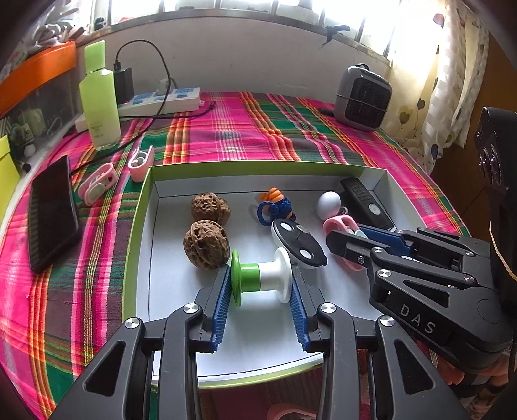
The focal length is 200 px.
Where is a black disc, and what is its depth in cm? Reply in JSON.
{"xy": [299, 241], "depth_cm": 13.2}
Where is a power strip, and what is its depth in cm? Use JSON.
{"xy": [158, 102], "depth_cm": 25.7}
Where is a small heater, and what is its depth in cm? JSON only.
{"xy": [362, 97], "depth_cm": 29.5}
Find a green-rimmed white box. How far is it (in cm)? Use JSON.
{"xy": [139, 226], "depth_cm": 11.2}
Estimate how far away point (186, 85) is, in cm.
39.6
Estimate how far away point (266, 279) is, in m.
0.104
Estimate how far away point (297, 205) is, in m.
0.179
